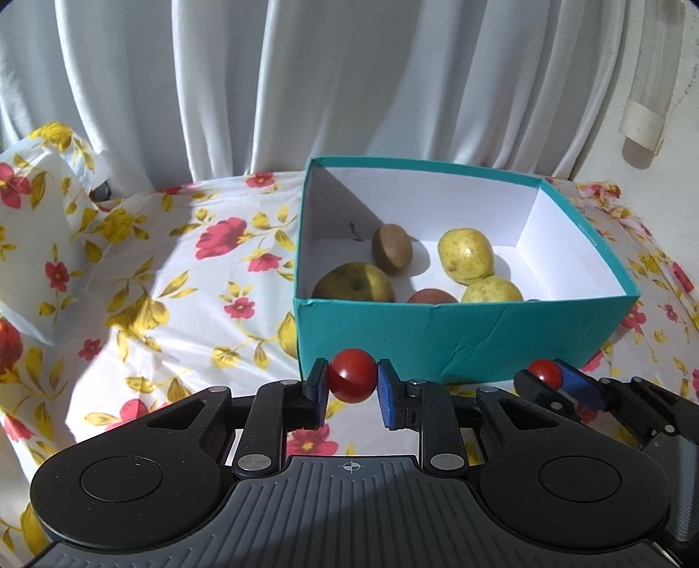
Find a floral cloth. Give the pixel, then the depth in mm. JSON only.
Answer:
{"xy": [175, 280], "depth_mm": 331}

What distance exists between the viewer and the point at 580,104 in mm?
493

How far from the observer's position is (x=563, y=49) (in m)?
0.383

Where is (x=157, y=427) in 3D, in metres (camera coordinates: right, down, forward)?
(-0.048, 0.035, 0.065)

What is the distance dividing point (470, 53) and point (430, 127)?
15.6 centimetres

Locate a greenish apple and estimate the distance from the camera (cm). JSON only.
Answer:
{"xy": [354, 284], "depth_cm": 25.9}

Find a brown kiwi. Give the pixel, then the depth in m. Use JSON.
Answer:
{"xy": [392, 249], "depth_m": 0.333}

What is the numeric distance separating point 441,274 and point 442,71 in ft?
1.121

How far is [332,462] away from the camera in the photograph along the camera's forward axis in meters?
0.061

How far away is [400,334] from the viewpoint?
194 millimetres

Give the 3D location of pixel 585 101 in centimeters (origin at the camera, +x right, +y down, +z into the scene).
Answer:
(51.9, -41.0, 48.6)

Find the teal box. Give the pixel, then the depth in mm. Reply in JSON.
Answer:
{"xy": [459, 341], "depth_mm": 205}

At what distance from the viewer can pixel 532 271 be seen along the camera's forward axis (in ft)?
1.228

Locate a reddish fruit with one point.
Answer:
(433, 297)

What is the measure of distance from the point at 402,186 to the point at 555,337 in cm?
22.4

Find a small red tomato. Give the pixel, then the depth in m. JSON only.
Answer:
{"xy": [352, 381], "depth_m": 0.134}

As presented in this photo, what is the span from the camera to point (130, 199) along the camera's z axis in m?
0.403

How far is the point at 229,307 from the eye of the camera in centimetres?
30.8

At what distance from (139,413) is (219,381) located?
7.8 centimetres

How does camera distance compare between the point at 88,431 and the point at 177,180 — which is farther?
the point at 177,180

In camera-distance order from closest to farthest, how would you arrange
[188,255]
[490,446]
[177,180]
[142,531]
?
[142,531] → [490,446] → [188,255] → [177,180]

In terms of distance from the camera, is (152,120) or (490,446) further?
(152,120)

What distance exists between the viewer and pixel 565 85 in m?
0.459
